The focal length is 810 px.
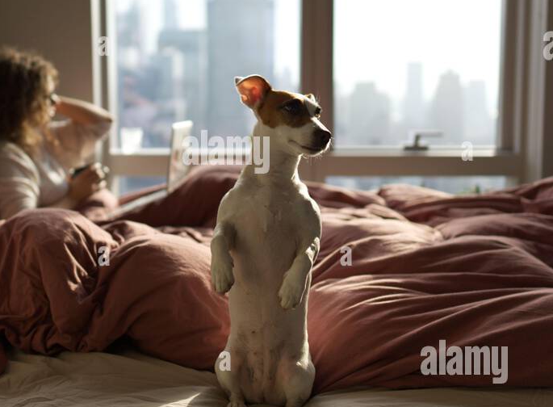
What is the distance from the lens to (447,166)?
390cm

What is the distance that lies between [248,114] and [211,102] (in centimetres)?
19

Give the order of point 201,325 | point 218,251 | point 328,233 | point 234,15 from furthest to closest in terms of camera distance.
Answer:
1. point 234,15
2. point 328,233
3. point 201,325
4. point 218,251

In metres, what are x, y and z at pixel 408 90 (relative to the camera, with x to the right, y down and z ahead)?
(0.63, -0.54, 3.95)

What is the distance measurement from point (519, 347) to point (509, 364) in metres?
0.04

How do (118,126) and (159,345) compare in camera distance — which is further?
(118,126)

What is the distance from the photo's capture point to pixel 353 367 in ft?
4.84

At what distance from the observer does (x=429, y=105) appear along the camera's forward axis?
13.0ft

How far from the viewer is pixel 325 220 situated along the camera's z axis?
7.11ft

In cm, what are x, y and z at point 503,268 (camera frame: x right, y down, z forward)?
(48, 14, 175)

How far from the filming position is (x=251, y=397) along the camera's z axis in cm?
139

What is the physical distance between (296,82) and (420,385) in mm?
2582

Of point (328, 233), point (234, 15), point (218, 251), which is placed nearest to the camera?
point (218, 251)

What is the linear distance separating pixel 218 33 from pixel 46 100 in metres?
1.18

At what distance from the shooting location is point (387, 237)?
1.94 meters

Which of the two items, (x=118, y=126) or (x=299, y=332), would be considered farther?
(x=118, y=126)

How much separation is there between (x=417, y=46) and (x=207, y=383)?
279 cm

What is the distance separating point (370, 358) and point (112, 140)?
260 centimetres

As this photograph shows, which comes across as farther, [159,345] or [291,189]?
[159,345]

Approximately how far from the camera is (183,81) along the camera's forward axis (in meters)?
3.89

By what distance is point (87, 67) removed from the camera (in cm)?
359

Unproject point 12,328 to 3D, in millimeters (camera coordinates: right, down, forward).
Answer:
(-545, 258, 1648)

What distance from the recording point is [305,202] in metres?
1.33
